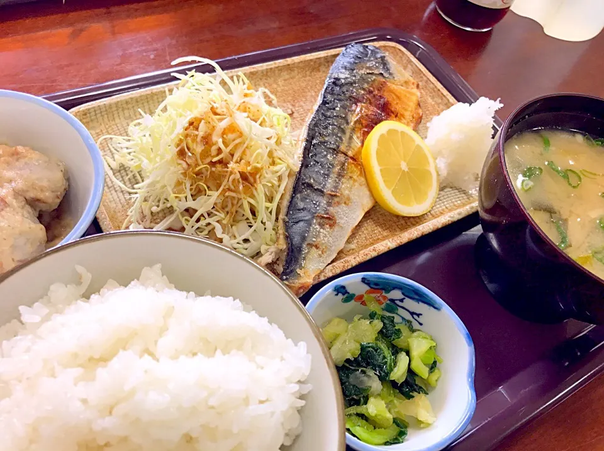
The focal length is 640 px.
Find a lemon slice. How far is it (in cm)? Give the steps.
Location: (399, 170)
Endpoints: (379, 123), (418, 215)
Span in the image = sqrt((418 - 379)**2 + (215 - 123)**2) = 100 px
Physical span ~ 5.9 cm
Distance = focal length * physical span / span in the image = 640 * 5.9 / 100 = 37.8 cm
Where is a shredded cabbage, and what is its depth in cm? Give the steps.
Location: (208, 162)
Endpoints: (134, 121), (278, 200)
Span in the image = sqrt((278 - 134)**2 + (200 - 121)**2) = 164 px
Physical span ~ 9.6 cm
Distance = focal length * physical span / span in the image = 640 * 9.6 / 164 = 37.5 cm
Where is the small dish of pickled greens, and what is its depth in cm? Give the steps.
Location: (383, 373)
Endpoints: (364, 298), (402, 441)
Span in the image = sqrt((402 - 364)**2 + (441 - 298)**2) = 148 px
Physical span ~ 6.8 cm
Distance = focal length * physical span / span in the image = 640 * 6.8 / 148 = 29.4 cm
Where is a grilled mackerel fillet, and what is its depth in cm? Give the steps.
Location: (339, 159)
Endpoints: (292, 289), (380, 51)
Span in the image = sqrt((380 - 292)**2 + (289 - 51)**2) = 254 px
Physical span ~ 15.2 cm
Distance = focal length * physical span / span in the image = 640 * 15.2 / 254 = 38.3 cm
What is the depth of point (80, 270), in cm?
24.8
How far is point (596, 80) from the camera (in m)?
0.503
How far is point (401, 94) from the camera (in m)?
0.420
